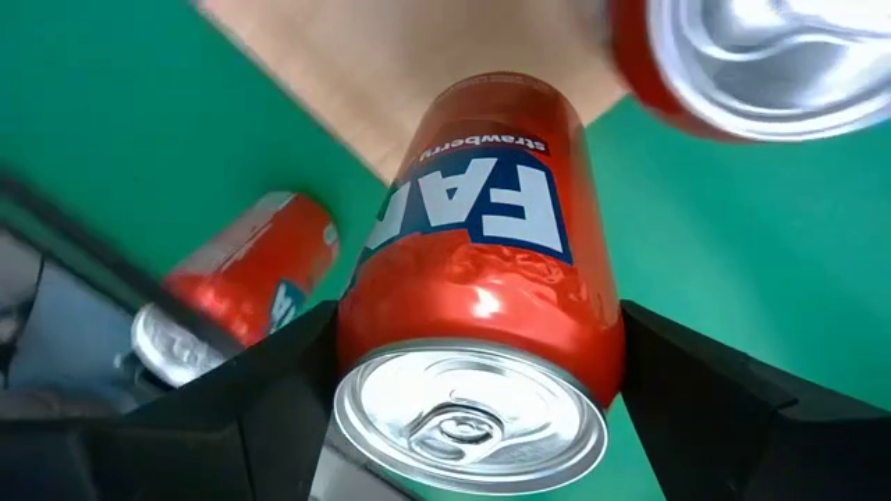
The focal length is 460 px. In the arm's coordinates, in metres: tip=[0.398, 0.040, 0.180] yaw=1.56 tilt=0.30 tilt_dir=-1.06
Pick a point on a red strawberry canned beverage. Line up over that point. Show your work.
Red strawberry canned beverage: at (474, 265)
Spot straight below the gripper: (486, 324)
Gap right in the image ≈ -0.001 m
Gap up in the image ≈ 0.025 m
Image right, in the arm's axes = (cos(yaw), sin(yaw)) = (cos(1.56), sin(1.56)) = (0.011, 1.000)
Image up, in the arm's axes = (-sin(yaw), cos(yaw)) = (-1.000, 0.011)
Move = gap right × image right + gap up × image up = -0.001 × (0.011, 1.000) + 0.025 × (-1.000, 0.011) = (-0.025, -0.001) m
Target = tip + move = (0.398, 0.040) + (-0.025, -0.001) = (0.373, 0.039) m
Distance to move = √((-0.025)² + (-0.001)²) = 0.025 m
Lined up before moving (within 0.02 m)? 0.025 ≥ 0.02, so no
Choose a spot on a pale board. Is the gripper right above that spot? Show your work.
Pale board: at (460, 56)
Spot straight below the gripper: (486, 324)
Gap right in the image ≈ -0.038 m
Gap up in the image ≈ 0.045 m
Image right, in the arm's axes = (cos(yaw), sin(yaw)) = (cos(1.56), sin(1.56)) = (0.011, 1.000)
Image up, in the arm's axes = (-sin(yaw), cos(yaw)) = (-1.000, 0.011)
Move = gap right × image right + gap up × image up = -0.038 × (0.011, 1.000) + 0.045 × (-1.000, 0.011) = (-0.045, -0.038) m
Target = tip + move = (0.398, 0.040) + (-0.045, -0.038) = (0.353, 0.002) m
Distance to move = √((-0.045)² + (-0.038)²) = 0.059 m
Lined up (within 0.02 m)? 0.059 ≥ 0.02, so no
